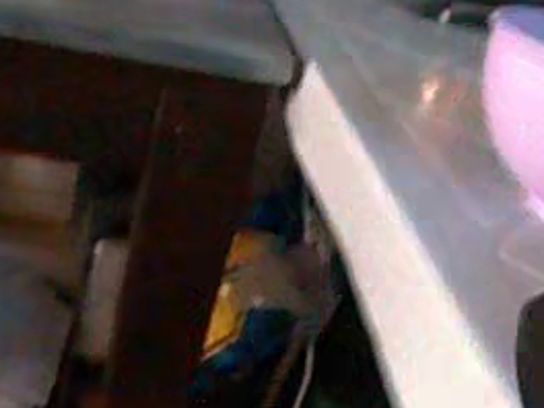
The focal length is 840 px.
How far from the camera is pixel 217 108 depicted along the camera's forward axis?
47.2 cm

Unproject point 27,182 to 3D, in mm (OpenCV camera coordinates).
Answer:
(-305, -27, 1023)

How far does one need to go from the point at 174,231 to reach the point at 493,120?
10.00 inches

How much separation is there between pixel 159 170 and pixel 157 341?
0.439 ft

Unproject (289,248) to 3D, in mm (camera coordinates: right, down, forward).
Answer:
(18, 48, 883)

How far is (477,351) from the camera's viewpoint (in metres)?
0.230

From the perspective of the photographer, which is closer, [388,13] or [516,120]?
[516,120]

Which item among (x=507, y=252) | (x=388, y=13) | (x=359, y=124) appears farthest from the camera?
(x=388, y=13)

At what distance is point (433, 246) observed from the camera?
0.937 feet

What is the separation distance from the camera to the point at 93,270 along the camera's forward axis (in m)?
0.985

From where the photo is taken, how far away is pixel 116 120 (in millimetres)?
473

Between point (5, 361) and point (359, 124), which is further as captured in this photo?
point (5, 361)

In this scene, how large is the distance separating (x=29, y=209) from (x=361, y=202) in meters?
0.788

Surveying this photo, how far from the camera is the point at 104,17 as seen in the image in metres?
0.445

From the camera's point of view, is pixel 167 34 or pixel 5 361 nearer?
pixel 167 34

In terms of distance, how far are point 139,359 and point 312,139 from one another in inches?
9.21

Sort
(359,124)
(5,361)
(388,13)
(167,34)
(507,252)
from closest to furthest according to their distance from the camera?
(507,252)
(359,124)
(167,34)
(388,13)
(5,361)

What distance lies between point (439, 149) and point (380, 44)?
186mm

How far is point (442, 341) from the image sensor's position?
0.243m

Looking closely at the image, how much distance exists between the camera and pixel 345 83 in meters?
0.442

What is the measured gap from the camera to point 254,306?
0.861 meters

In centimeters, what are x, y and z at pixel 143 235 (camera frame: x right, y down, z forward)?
(-8.1, 2.0, 51.9)

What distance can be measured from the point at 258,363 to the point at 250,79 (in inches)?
19.99
